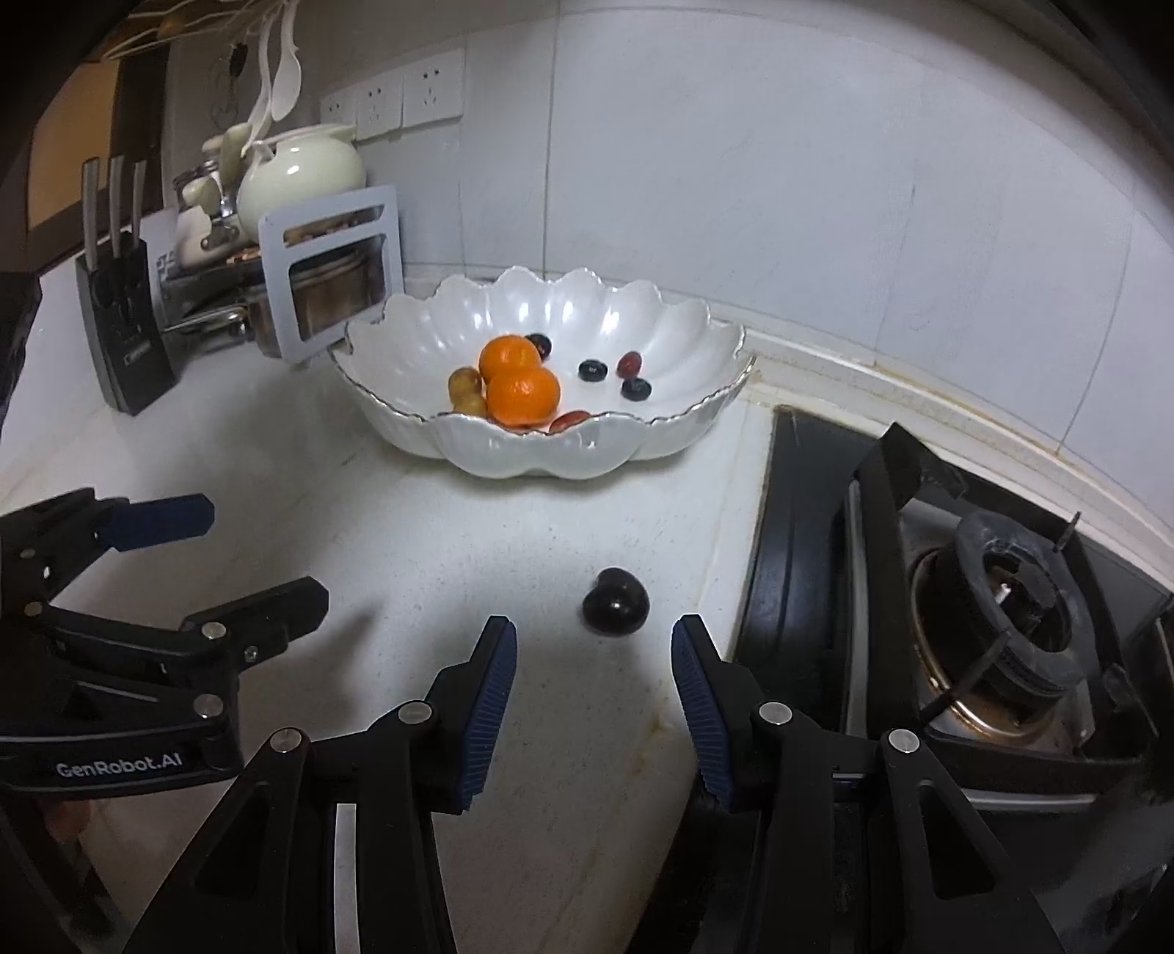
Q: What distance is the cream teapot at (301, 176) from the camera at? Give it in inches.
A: About 12in.
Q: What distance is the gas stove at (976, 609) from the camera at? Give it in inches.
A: About 6in.
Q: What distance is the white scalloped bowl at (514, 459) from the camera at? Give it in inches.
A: About 8in.
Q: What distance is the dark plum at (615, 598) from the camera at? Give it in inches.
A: About 7in.
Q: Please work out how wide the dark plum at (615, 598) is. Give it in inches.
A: Around 1in across.
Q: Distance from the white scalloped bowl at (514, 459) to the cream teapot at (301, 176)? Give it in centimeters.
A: 42cm
